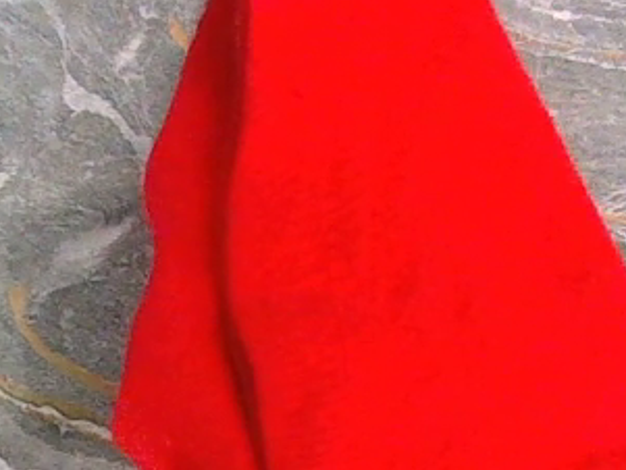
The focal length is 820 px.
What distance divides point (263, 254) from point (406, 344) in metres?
0.02

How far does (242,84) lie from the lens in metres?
0.11

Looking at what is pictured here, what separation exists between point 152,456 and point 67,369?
0.02 metres

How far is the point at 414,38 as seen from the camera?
11.8cm

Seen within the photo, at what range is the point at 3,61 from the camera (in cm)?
10.7

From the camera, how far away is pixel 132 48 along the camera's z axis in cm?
11.1

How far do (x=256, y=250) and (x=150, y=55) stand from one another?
0.098 feet

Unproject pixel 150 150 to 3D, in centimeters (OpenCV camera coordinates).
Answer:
(-2.2, -1.1, 11.1)

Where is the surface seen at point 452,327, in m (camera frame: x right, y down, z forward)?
(0.020, 0.013, 0.116)

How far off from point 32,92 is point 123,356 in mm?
37

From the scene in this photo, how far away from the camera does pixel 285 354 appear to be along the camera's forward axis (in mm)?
110

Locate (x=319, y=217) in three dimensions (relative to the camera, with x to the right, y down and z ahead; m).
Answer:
(0.001, -0.002, 0.112)

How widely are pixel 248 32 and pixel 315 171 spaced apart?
2.0 cm

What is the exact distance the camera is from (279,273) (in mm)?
111

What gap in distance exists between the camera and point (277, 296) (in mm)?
110

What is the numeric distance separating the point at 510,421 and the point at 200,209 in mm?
53

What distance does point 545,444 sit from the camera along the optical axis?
0.388 ft

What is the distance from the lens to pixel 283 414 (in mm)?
109
